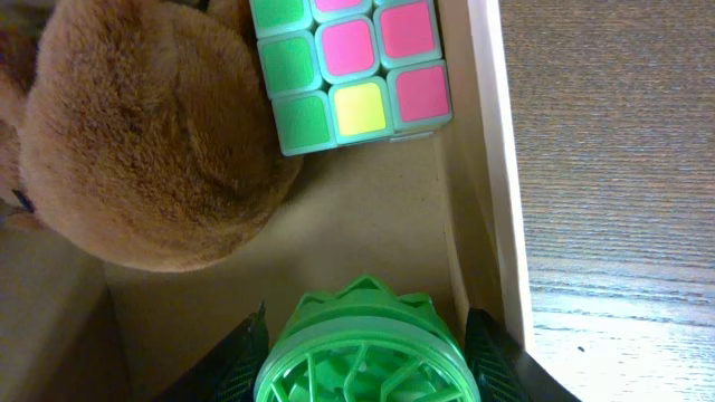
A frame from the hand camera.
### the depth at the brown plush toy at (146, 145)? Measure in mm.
Approx. 94 mm

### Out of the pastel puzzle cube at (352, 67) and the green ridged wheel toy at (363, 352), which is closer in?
The green ridged wheel toy

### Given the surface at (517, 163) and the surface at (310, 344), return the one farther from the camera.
The surface at (517, 163)

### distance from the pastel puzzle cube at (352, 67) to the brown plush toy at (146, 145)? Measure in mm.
Approx. 63 mm

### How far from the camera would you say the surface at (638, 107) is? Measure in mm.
Approx. 161 mm

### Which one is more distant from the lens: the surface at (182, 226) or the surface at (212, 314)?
The surface at (212, 314)

